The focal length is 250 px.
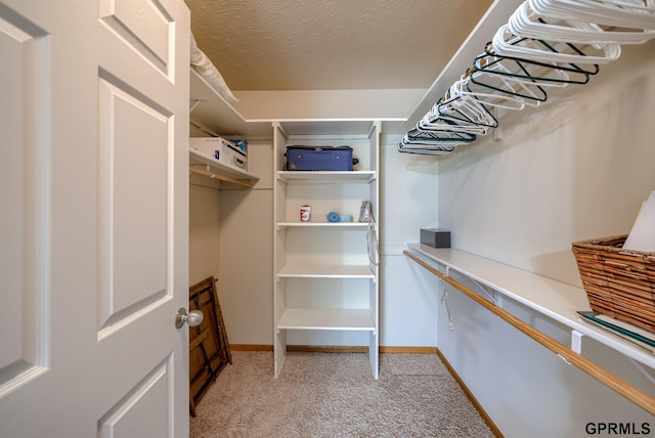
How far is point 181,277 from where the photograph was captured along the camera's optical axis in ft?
2.99

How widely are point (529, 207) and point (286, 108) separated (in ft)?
6.64

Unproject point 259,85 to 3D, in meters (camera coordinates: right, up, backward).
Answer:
(-0.61, 1.19, -2.28)

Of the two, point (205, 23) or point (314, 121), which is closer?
point (205, 23)

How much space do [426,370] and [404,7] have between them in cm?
252

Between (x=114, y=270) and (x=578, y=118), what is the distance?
1.61 meters

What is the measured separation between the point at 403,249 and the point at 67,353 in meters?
2.21

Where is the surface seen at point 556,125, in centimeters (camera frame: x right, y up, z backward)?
(97, 40, -108)

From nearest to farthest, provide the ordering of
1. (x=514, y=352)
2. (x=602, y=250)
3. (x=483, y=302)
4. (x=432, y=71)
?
1. (x=602, y=250)
2. (x=483, y=302)
3. (x=514, y=352)
4. (x=432, y=71)

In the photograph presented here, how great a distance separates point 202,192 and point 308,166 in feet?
2.97

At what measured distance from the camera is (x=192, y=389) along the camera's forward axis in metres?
1.75

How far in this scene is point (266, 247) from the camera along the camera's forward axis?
238cm

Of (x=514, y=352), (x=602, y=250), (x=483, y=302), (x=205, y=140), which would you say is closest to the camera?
(x=602, y=250)

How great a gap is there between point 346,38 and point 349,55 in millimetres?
189

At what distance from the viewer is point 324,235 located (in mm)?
2381

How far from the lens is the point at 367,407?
5.55ft

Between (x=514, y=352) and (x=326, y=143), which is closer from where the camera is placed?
(x=514, y=352)

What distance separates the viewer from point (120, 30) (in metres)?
0.64

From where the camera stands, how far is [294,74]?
6.82 feet

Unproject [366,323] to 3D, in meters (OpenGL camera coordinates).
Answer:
(0.32, -0.84, -2.04)

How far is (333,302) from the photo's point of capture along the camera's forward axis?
7.81 ft

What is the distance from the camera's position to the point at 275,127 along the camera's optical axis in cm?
200

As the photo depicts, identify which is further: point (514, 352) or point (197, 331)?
point (197, 331)
